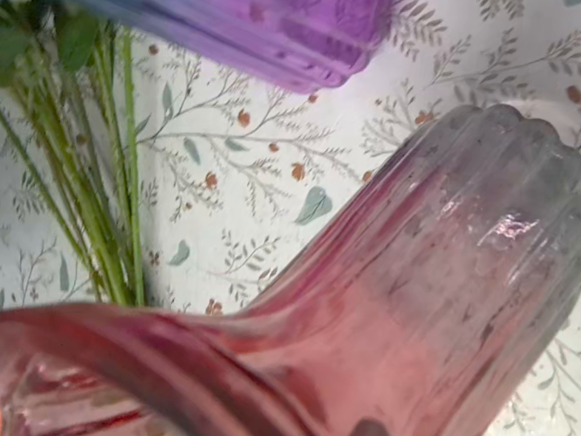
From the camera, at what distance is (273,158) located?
354mm

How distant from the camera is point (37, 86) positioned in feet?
1.319

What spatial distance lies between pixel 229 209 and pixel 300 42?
0.165 metres

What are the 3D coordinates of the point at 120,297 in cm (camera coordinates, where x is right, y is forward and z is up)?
(-12.7, 43.3, -5.7)

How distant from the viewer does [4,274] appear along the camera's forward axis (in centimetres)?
56.0

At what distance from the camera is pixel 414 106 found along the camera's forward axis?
28.8 cm

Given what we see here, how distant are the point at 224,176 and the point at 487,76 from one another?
0.202m

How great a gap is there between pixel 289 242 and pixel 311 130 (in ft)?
0.246

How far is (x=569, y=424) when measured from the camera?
0.260 meters

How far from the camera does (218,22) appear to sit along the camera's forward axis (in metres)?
0.214

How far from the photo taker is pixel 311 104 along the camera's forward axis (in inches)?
12.99

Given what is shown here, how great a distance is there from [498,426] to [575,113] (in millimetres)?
178

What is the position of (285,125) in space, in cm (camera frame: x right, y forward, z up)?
(-0.1, 34.4, 5.9)

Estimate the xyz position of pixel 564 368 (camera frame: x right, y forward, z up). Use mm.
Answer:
(153, 257, -80)

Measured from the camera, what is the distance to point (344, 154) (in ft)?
1.052

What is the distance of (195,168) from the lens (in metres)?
0.396
